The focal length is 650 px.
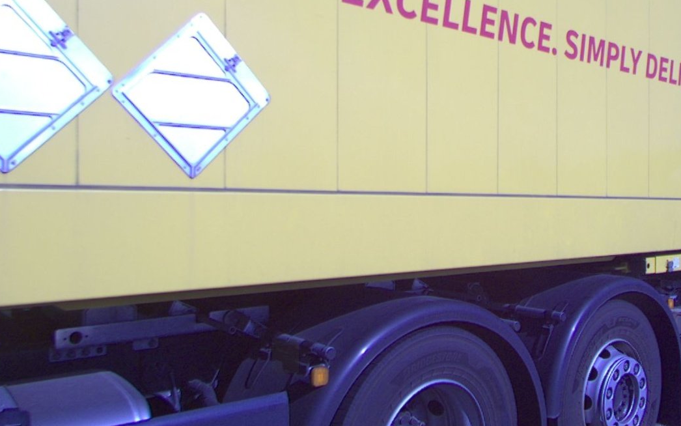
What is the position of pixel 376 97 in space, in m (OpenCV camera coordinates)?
(0.13, -0.40, 2.33)

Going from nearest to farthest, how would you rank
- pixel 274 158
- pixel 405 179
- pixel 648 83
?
pixel 274 158 < pixel 405 179 < pixel 648 83

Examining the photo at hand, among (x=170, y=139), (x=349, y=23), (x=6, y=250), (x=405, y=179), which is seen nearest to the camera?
(x=6, y=250)

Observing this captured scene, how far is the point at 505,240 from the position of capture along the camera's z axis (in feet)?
8.87

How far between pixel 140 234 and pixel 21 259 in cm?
29

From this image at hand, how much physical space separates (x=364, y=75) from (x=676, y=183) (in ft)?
7.18

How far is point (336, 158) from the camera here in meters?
2.27

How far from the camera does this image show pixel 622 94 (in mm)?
3176

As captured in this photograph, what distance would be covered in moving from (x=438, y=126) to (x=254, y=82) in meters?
0.79

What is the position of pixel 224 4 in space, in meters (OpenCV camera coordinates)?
(-0.34, -0.60, 2.00)

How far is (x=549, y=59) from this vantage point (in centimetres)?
284

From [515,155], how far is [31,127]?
72.3 inches

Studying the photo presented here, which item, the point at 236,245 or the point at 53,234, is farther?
the point at 236,245

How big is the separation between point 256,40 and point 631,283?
3151mm

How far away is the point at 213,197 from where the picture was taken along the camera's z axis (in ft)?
6.48

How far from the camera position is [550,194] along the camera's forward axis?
2854mm

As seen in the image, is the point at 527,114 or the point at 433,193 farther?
the point at 527,114

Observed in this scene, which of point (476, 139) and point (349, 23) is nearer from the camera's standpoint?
point (349, 23)

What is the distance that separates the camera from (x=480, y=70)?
260 centimetres

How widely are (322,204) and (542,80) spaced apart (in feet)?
4.14

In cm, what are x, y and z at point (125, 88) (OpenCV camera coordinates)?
(-58, -33, 185)

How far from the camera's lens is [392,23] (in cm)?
238

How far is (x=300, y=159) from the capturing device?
2171 mm
